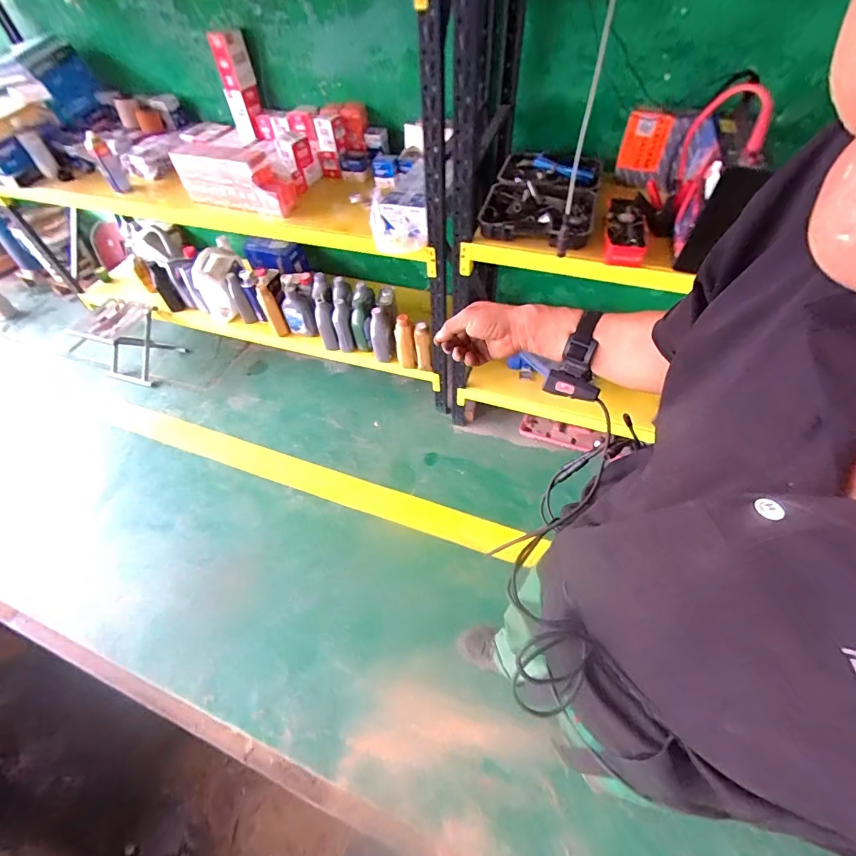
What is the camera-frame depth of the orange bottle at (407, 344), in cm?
160.1
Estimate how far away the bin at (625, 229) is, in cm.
105.5
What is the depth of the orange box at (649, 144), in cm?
115.6
